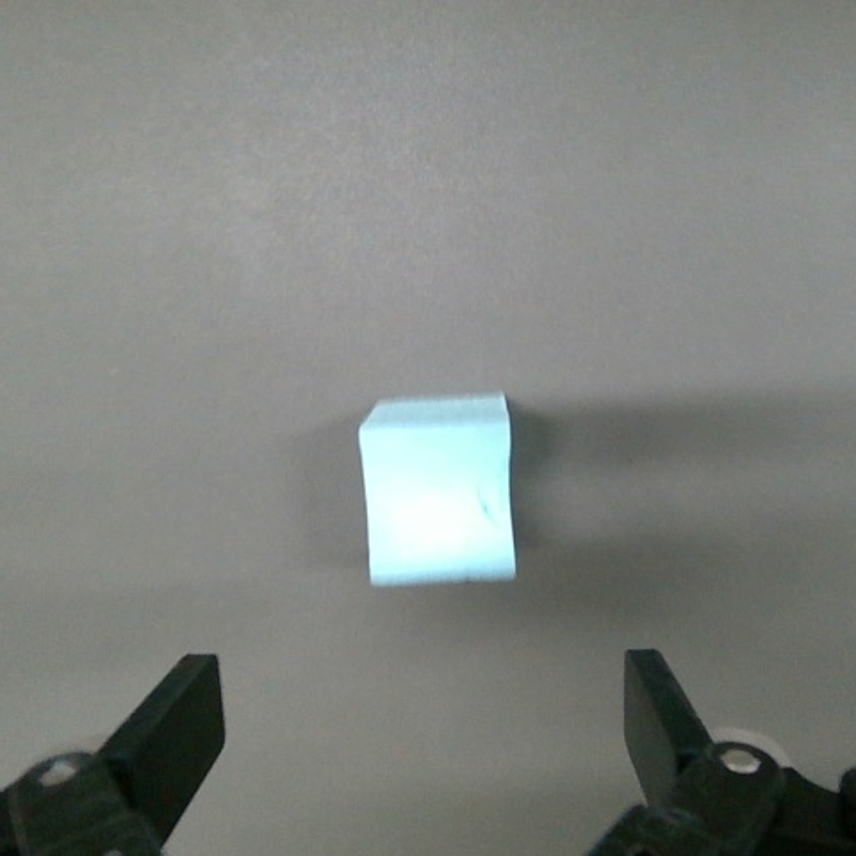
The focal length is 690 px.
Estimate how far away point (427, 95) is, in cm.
29.1
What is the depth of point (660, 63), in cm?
28.6
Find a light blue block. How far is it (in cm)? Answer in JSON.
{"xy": [434, 453], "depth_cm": 26.1}
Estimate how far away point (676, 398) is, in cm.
31.3
